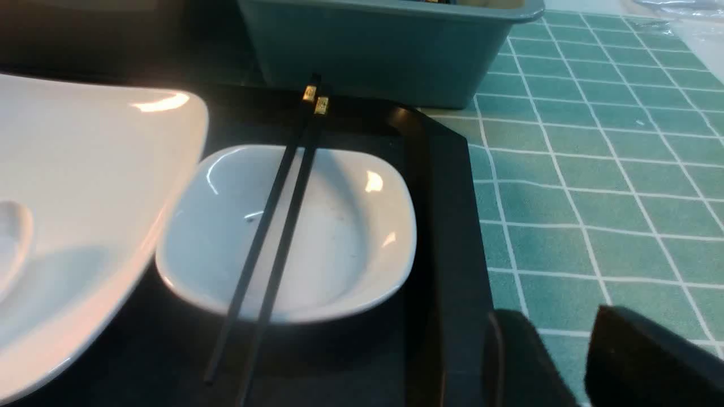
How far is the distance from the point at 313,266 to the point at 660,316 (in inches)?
7.38

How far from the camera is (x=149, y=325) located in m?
0.246

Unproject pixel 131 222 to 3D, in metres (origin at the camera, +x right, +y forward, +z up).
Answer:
(-0.131, 0.282, -0.005)

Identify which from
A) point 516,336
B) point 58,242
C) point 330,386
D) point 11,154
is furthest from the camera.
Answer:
point 11,154

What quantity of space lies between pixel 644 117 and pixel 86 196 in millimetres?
415

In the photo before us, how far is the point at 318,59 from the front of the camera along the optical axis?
0.378 m

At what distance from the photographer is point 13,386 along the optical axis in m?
0.189

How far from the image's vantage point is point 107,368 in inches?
8.99

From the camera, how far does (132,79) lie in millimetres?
391

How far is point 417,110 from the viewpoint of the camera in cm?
37.3

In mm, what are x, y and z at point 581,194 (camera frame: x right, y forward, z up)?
(141, 346, 12)

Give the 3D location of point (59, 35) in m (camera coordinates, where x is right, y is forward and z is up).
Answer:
(-0.224, 0.368, 0.127)

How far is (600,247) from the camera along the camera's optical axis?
310 mm

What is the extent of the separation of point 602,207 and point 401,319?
0.168 m

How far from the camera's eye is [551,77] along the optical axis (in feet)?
1.526

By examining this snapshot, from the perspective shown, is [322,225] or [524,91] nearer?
[322,225]

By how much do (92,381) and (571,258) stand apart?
25.5cm

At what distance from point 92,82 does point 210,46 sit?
0.107 m

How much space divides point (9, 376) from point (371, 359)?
147 mm

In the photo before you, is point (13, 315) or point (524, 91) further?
point (524, 91)

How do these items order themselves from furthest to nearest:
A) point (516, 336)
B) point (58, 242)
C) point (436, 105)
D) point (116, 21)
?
point (436, 105) → point (116, 21) → point (58, 242) → point (516, 336)

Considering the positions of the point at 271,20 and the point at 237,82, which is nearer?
the point at 271,20

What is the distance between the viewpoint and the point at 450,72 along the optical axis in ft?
1.244
